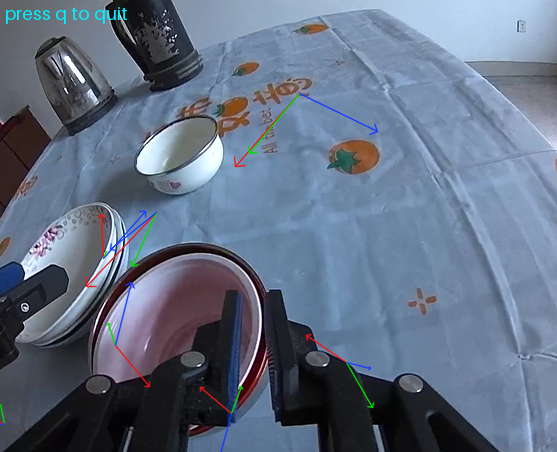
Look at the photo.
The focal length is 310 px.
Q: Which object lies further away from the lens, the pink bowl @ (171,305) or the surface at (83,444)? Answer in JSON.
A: {"result": "pink bowl @ (171,305)"}
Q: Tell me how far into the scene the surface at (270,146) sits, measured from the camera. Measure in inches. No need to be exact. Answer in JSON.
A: {"result_in": 14}
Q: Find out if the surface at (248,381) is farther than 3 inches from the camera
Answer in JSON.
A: {"result": true}
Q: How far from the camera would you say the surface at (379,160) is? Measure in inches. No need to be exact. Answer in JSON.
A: {"result_in": 12}
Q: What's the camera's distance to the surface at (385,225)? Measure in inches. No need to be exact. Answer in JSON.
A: {"result_in": 10}
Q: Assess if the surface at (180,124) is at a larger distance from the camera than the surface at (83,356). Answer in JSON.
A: {"result": true}
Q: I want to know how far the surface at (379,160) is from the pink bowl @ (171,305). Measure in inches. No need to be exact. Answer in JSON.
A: {"result_in": 9}
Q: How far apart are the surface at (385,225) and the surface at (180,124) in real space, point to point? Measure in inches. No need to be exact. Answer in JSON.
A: {"result_in": 11}
